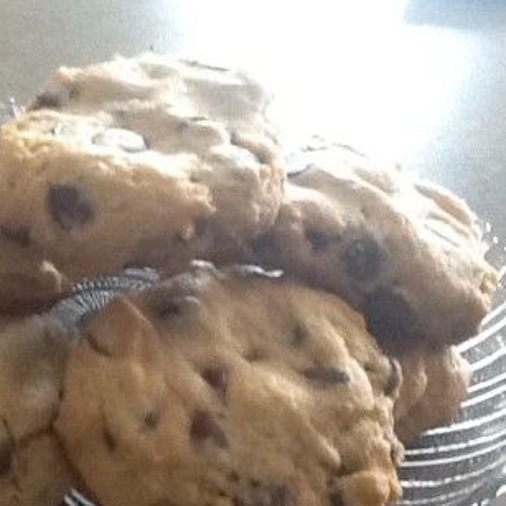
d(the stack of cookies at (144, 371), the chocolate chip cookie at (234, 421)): 1.0 in
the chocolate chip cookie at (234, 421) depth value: 17.2 in
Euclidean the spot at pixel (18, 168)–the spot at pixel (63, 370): 2.2 in
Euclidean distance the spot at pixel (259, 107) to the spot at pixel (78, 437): 4.3 in
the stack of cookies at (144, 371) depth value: 17.6 in
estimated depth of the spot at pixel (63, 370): 18.2 in
